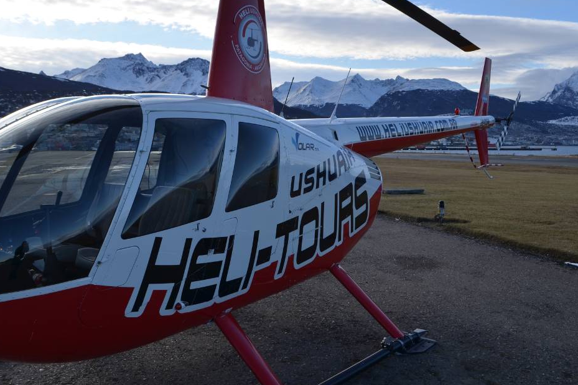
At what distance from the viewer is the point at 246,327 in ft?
21.8

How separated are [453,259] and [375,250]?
1.59m

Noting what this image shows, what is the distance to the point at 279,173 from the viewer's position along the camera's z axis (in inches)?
184

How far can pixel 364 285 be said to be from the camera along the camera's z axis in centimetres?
843

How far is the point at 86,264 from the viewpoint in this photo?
3.28m

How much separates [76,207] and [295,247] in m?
2.21

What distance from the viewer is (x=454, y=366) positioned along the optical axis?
5718 millimetres

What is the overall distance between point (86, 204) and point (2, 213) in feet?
1.81

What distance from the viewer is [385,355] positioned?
18.8 ft

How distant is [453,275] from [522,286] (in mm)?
1125

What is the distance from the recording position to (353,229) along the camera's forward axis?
237 inches

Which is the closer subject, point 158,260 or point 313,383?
point 158,260

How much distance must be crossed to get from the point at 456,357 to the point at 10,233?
4.97 meters

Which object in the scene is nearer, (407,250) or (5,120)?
(5,120)

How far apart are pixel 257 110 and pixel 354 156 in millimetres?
2008

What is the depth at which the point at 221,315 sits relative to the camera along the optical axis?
4414 millimetres

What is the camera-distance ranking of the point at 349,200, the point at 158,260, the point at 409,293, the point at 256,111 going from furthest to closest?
the point at 409,293 > the point at 349,200 > the point at 256,111 > the point at 158,260

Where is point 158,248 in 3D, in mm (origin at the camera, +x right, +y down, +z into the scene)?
(-947, 404, 3582)

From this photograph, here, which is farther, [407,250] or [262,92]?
[407,250]

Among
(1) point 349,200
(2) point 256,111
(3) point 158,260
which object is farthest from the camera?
(1) point 349,200

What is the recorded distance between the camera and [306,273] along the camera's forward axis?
536 centimetres

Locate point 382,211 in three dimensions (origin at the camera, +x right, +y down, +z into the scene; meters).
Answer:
(2.96, 0.58, 15.77)

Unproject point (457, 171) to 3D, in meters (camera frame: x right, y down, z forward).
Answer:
(13.39, -1.66, 39.70)
